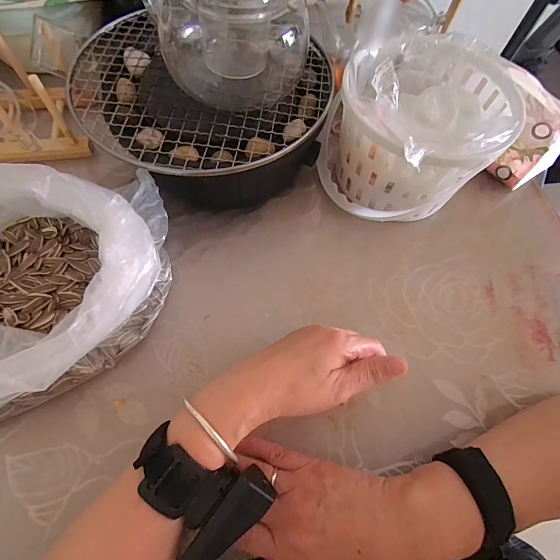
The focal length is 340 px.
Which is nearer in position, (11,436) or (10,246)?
(11,436)

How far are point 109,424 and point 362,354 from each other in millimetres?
228

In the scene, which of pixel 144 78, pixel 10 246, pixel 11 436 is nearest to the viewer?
pixel 11 436

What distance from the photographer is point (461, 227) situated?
0.423 meters

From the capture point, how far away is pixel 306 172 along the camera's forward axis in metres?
0.428

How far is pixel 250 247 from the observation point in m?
0.386

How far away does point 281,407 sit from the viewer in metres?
0.237

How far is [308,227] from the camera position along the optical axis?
1.318 feet

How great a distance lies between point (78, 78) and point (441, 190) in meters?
0.404

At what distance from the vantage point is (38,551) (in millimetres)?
257

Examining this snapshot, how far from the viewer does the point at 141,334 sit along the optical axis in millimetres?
322

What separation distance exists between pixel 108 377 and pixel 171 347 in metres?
0.061

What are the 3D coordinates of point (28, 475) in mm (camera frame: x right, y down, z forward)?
(-207, 161, 279)

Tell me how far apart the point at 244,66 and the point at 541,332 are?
1.336ft

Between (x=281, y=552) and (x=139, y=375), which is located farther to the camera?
(x=139, y=375)

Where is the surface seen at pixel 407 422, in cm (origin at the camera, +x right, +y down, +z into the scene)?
(11.9, 13.2, 31.5)

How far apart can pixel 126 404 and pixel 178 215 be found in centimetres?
21.8

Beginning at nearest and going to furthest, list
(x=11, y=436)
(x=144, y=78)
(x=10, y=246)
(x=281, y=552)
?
(x=281, y=552)
(x=11, y=436)
(x=10, y=246)
(x=144, y=78)

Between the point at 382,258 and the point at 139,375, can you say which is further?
the point at 382,258

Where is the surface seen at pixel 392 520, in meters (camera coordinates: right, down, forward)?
(0.079, 0.169, 0.238)

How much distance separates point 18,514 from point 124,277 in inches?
8.12

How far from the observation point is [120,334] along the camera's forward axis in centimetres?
31.2

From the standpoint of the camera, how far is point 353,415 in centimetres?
31.3
